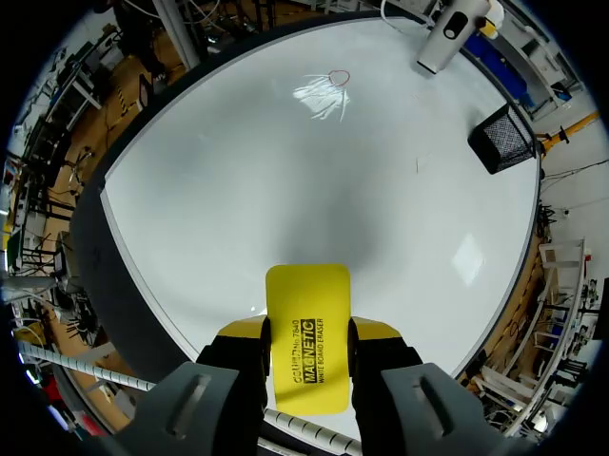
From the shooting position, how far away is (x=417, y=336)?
0.598ft

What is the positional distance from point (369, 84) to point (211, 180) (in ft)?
0.806

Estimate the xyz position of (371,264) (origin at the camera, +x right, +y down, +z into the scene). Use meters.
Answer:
(0.061, 0.032, 0.189)

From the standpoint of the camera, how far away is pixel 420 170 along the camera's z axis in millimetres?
204

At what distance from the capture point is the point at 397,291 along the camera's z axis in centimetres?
18.7

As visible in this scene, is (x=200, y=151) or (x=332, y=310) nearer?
(x=332, y=310)

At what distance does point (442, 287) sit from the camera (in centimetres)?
19.0

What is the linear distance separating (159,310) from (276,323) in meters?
0.176

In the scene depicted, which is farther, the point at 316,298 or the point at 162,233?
the point at 162,233

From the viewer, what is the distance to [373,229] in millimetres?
193

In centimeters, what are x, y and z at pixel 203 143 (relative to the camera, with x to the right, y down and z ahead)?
(-12.5, -10.4, 19.6)

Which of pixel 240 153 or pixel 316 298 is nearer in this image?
pixel 316 298

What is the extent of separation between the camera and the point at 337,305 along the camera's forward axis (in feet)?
0.340

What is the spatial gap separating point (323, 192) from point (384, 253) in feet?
0.285

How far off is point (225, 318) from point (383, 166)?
23.2cm

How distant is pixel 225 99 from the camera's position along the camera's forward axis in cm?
20.4

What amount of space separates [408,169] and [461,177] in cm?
9.4

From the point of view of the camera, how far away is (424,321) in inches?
7.27

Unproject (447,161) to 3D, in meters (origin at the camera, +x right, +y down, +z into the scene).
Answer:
(0.184, -0.094, 0.209)

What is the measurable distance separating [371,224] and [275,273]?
120 mm

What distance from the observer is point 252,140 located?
0.198 meters
